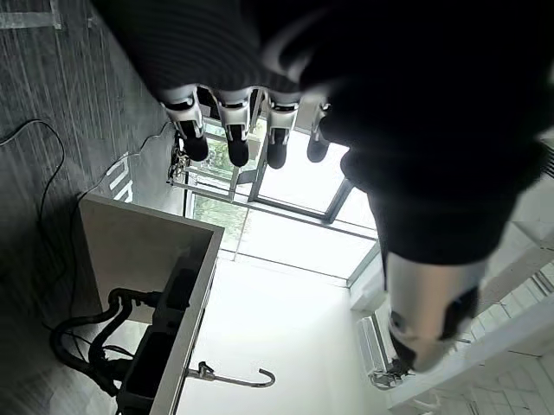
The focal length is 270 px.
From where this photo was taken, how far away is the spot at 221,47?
6.8 centimeters
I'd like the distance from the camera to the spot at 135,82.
162.1 centimeters
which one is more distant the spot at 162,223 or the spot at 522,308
the spot at 522,308
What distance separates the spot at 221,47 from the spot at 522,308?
308.8 centimeters
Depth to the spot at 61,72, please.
103.3 centimeters
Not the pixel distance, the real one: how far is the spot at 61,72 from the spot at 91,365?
111.3 centimeters
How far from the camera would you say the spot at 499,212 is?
5.4 centimeters
